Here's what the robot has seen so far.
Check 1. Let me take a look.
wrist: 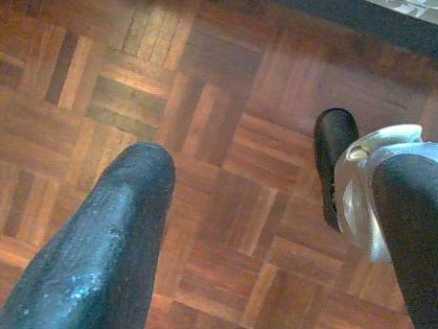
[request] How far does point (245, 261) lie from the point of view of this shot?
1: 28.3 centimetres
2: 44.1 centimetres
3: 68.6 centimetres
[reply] 3
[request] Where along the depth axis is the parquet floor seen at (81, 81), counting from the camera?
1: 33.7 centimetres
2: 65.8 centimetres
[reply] 2
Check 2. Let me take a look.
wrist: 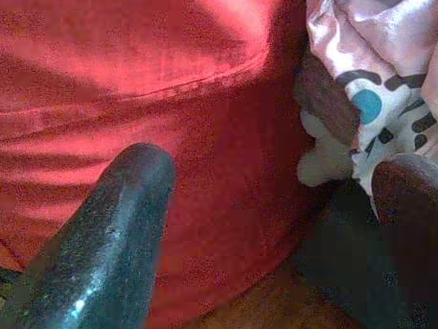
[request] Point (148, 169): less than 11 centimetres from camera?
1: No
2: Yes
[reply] 2
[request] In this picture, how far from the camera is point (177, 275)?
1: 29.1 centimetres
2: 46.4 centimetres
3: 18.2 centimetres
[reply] 2
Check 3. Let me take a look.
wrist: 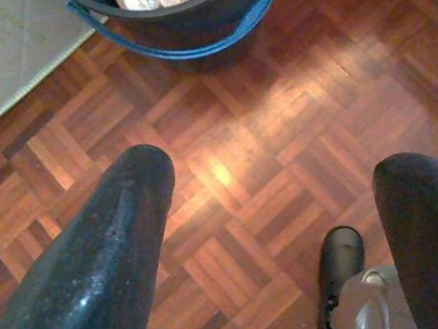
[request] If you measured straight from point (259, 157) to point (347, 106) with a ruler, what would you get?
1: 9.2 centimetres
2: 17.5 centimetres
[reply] 2
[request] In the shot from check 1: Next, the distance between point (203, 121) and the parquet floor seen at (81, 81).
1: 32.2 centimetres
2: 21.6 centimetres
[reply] 2
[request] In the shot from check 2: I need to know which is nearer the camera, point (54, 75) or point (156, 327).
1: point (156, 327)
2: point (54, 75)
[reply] 2
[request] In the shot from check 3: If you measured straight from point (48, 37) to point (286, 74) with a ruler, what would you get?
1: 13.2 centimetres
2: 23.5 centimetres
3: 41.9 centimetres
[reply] 3
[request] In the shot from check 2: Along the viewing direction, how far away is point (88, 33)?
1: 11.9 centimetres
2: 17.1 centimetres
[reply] 2
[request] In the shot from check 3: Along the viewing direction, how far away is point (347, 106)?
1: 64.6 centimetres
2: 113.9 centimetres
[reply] 1
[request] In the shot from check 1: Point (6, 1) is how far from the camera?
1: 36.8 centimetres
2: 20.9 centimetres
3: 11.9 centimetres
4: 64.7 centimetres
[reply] 4
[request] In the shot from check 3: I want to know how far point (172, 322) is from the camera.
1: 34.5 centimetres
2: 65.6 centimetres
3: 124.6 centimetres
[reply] 2
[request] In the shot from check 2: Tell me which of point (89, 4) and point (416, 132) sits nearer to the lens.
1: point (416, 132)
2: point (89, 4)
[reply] 2
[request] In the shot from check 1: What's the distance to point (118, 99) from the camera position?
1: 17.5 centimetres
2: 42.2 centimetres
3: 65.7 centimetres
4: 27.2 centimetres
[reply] 3
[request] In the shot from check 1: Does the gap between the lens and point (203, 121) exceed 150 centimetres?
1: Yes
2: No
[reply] 2
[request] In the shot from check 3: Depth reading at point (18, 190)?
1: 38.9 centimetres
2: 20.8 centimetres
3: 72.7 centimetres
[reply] 3
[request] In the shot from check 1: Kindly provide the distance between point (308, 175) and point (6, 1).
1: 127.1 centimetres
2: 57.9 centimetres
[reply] 2
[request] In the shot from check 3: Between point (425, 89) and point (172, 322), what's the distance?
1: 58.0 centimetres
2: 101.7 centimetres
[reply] 1
